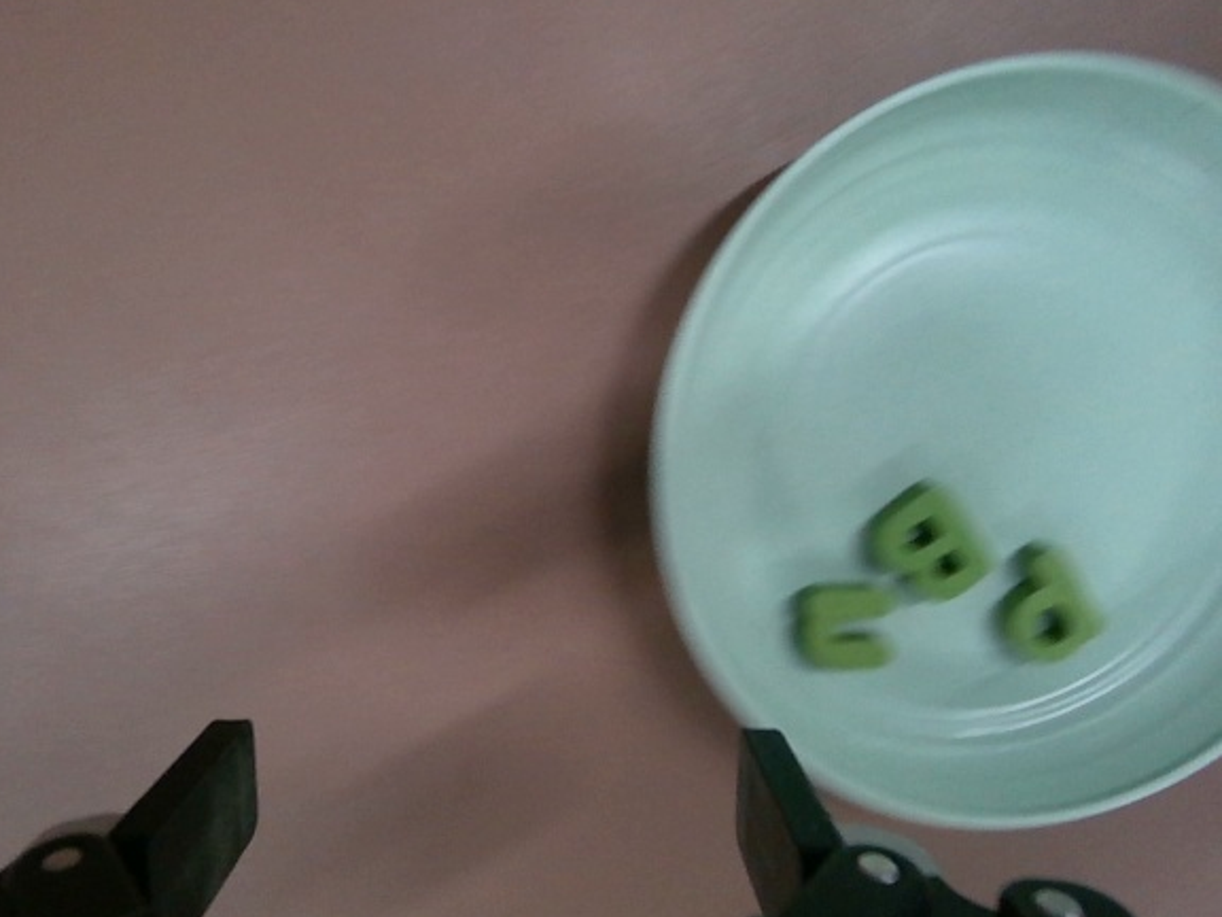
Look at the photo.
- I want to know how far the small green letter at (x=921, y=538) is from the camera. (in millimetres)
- approximately 228 mm
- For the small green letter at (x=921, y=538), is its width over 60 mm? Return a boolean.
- false
